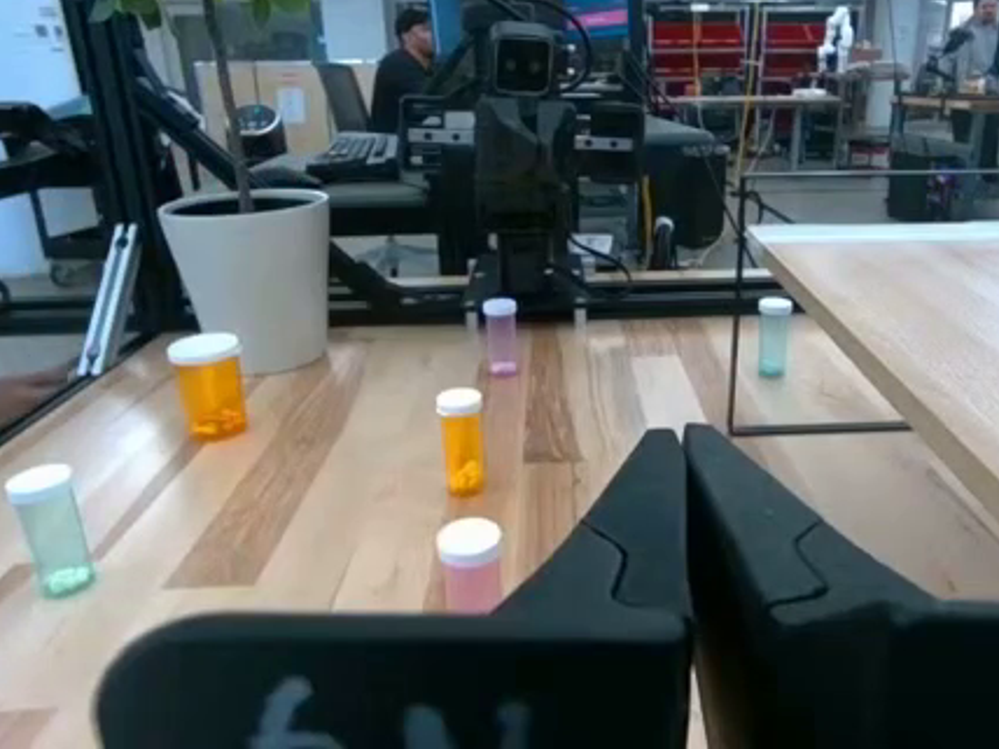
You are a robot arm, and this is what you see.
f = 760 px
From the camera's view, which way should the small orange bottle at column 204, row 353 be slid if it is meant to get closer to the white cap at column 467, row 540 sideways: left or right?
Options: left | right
right

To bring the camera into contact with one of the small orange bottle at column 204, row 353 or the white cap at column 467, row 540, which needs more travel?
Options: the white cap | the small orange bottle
the small orange bottle

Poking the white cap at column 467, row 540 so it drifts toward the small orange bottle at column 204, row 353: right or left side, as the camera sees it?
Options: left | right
right

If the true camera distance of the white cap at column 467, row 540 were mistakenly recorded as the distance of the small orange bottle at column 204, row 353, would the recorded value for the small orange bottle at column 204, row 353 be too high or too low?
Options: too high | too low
too low

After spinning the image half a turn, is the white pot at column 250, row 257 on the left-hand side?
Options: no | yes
no

